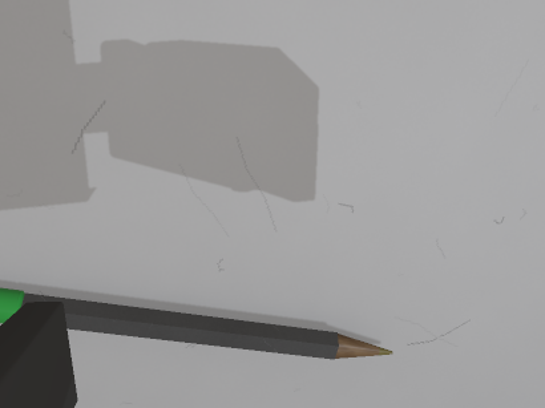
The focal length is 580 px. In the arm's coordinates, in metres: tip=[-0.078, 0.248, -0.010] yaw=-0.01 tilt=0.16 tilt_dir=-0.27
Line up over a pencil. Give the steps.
Pencil: at (176, 326)
Where the gripper would land: (262, 225)
Gap right in the image ≈ -0.026 m
Gap up in the image ≈ -0.025 m
Image right, in the arm's axes = (cos(yaw), sin(yaw)) = (cos(-0.01), sin(-0.01)) = (1.000, -0.010)
Image up, in the arm's axes = (-sin(yaw), cos(yaw)) = (0.010, 1.000)
Move = gap right * image right + gap up * image up = -0.026 * (1.000, -0.010) + (-0.025) * (0.010, 1.000) = (-0.026, -0.025) m
Target = tip + move = (-0.078, 0.248) + (-0.026, -0.025) = (-0.104, 0.223) m
Distance to move = sqrt((-0.026)^2 + (-0.025)^2) = 0.036 m
Lined up before moving (within 0.02 m)? 0.036 >= 0.02, so no
